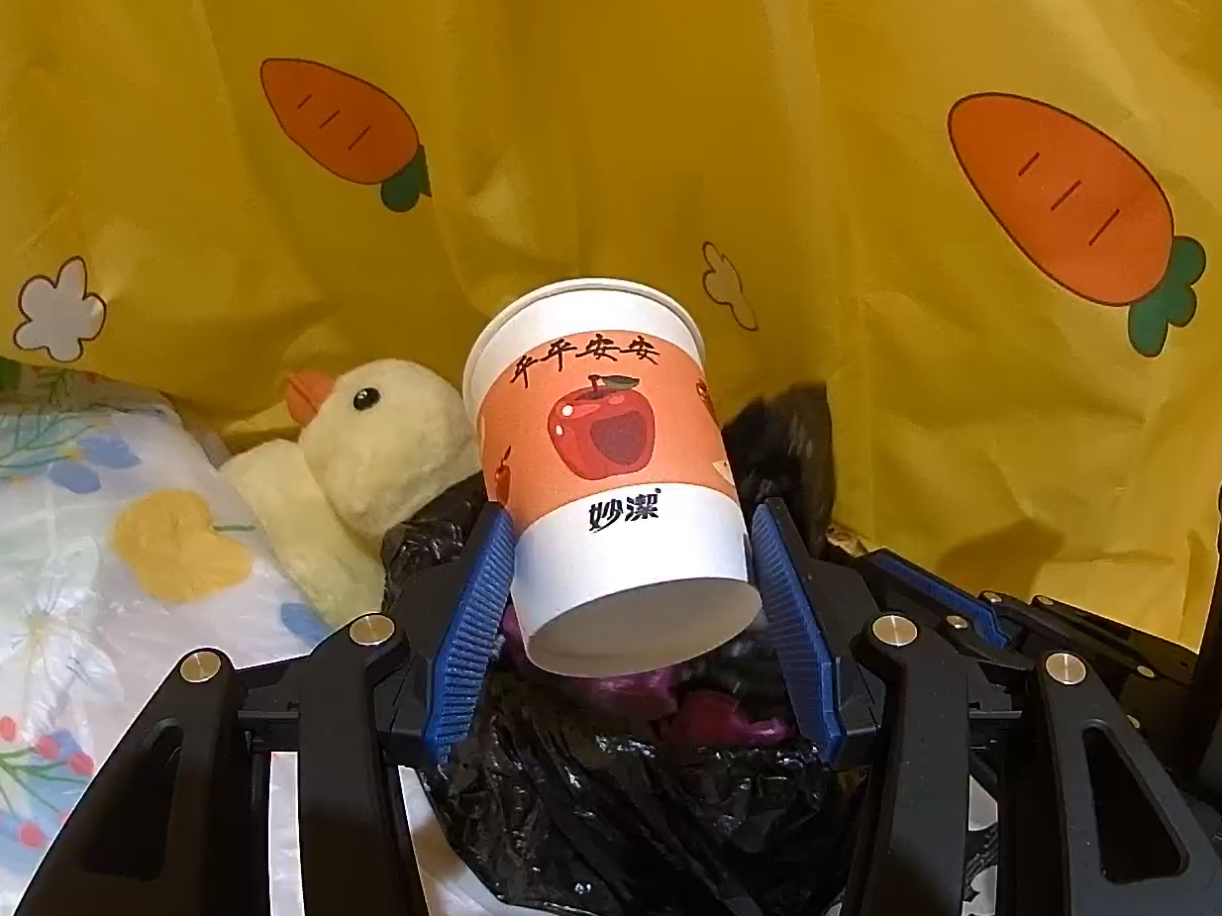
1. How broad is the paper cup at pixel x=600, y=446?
Approximately 5.1 cm.
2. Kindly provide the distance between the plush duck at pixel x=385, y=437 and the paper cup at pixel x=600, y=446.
It comes to 26.4 cm.
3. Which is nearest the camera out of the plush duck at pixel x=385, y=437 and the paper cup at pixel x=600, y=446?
The closer one is the paper cup.
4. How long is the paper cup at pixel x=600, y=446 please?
9.7 cm.
